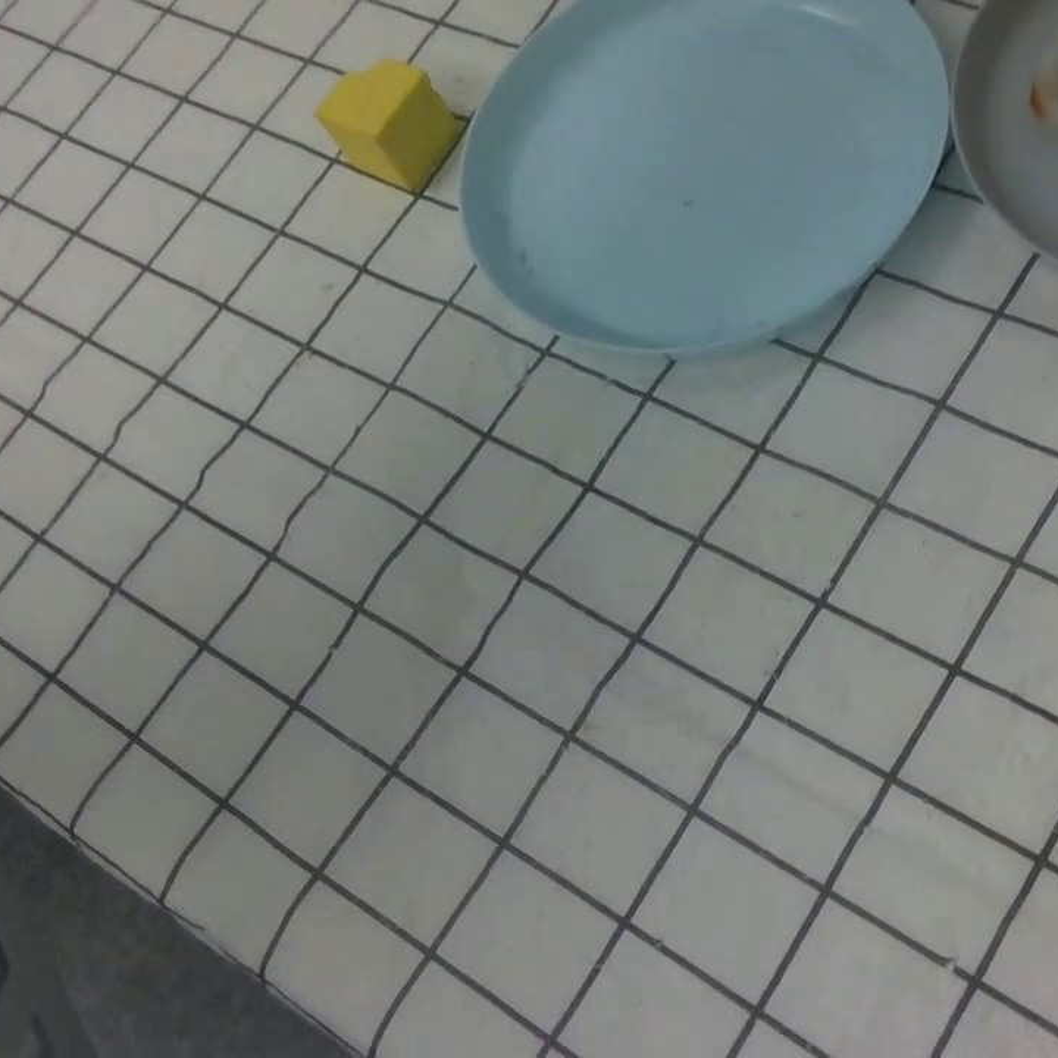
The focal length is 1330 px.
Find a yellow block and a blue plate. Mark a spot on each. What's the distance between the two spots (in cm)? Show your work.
Yellow block: pixel (387, 119), depth ~ 52.3 cm
Blue plate: pixel (707, 134), depth ~ 51.6 cm
Gap across the image ~ 12.5 cm
Depth gap = 52.3 - 51.6 = 0.7 cm
Distance = sqrt(gap across the image**2 + depth gap**2) = sqrt(12.5**2 + 0.7**2) = 12.5 cm
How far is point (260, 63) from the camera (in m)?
0.610
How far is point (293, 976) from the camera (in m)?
0.427
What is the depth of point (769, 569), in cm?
44.1
